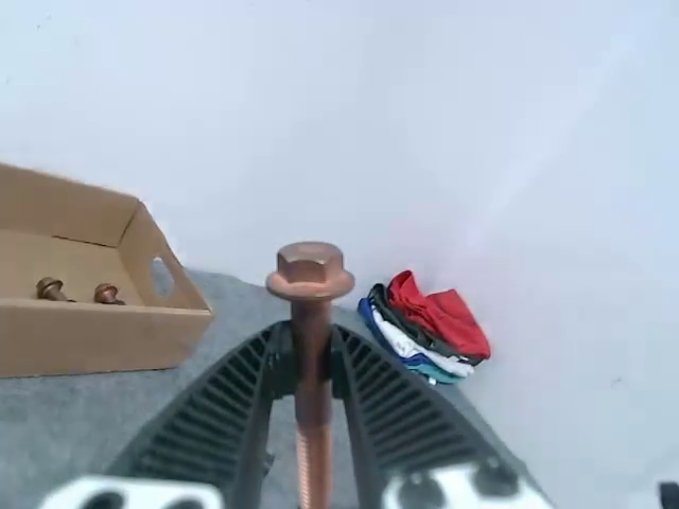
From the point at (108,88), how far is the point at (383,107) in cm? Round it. 33 cm
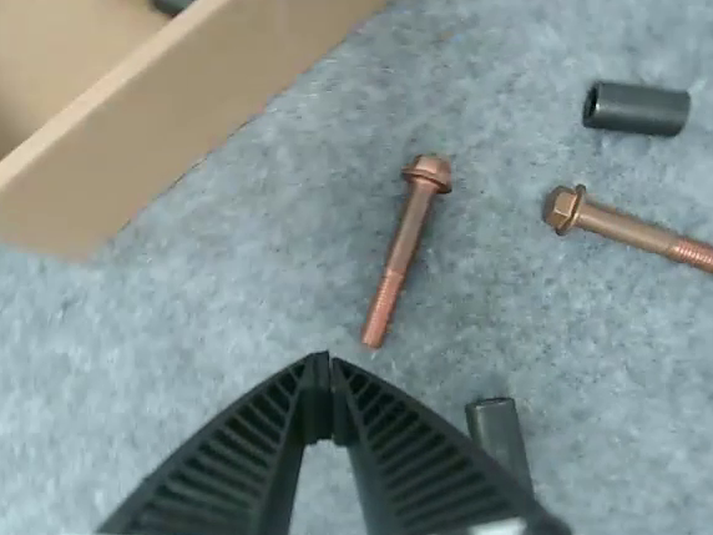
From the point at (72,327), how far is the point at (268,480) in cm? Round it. 17 cm
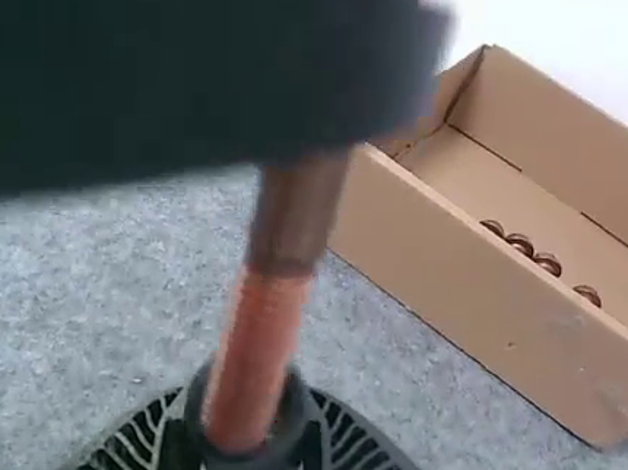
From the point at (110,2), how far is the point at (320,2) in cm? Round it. 2 cm
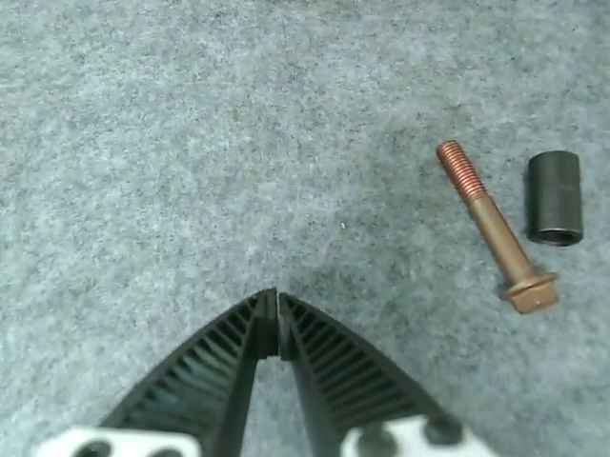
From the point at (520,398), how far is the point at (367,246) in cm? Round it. 8 cm
